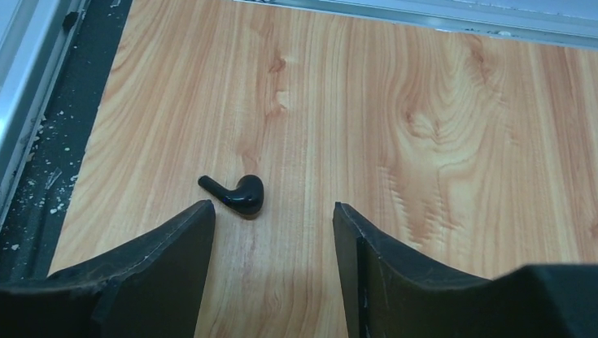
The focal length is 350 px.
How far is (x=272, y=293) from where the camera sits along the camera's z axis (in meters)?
0.15

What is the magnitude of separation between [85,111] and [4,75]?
0.04 m

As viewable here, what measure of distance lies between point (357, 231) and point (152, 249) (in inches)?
2.28

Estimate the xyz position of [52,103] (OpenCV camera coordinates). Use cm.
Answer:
(-13.9, -3.7, 19.0)

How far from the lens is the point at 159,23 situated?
0.632 feet

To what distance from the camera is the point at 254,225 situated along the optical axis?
0.530 feet

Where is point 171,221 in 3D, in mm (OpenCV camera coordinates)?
(-43, 18, 115)

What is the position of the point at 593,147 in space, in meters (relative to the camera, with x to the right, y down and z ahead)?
(0.163, -0.012, 0.198)

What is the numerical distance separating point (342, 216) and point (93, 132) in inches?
5.03

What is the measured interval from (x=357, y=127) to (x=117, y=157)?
4.76 inches

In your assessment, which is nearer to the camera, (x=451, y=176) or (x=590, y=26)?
(x=451, y=176)

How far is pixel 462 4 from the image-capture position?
26.3 cm

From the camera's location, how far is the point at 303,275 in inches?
6.18

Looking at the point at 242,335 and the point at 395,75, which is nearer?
the point at 242,335

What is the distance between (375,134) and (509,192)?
75mm

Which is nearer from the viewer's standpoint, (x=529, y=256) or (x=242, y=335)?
(x=242, y=335)

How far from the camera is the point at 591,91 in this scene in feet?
0.69

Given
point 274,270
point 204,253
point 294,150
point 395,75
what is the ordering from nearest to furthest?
point 204,253, point 274,270, point 294,150, point 395,75

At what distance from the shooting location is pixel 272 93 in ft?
0.61

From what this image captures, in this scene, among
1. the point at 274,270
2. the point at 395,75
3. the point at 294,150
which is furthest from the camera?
the point at 395,75

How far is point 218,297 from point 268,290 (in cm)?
2.2

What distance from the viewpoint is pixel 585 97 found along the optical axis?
209 mm

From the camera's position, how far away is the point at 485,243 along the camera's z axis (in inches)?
6.76
